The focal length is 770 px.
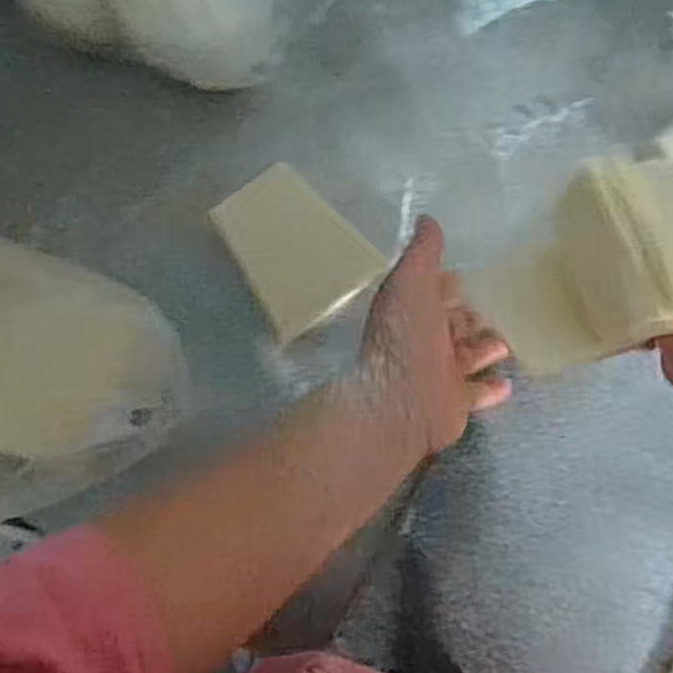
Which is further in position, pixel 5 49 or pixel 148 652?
pixel 5 49

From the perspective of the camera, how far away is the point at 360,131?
0.583m

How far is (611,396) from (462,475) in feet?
0.369

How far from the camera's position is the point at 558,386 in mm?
524

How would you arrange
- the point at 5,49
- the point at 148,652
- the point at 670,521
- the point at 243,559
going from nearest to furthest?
the point at 148,652, the point at 243,559, the point at 670,521, the point at 5,49

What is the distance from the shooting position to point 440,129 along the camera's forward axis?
0.582 m

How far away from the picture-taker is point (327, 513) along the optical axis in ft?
1.169

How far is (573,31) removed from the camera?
596mm

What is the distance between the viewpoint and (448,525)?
0.510 m

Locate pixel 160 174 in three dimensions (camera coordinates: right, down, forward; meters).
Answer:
(-0.135, -0.124, 0.582)

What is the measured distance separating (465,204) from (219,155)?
0.190 metres

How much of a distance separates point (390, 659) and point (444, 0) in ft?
1.569

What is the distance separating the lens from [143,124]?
0.573 metres

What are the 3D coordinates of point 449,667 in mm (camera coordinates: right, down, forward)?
(69, 204, 494)

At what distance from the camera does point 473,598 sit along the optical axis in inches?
19.80

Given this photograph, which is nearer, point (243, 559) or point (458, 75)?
point (243, 559)

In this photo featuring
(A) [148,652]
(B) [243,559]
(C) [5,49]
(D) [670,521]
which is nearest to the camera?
(A) [148,652]

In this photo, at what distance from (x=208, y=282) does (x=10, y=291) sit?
16.0 cm

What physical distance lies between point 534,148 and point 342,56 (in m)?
0.163

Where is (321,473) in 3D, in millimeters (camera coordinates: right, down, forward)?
(-7, 62, 357)

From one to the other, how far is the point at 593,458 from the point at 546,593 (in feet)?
0.298

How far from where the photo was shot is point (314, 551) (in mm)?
354

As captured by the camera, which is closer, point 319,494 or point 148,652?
point 148,652
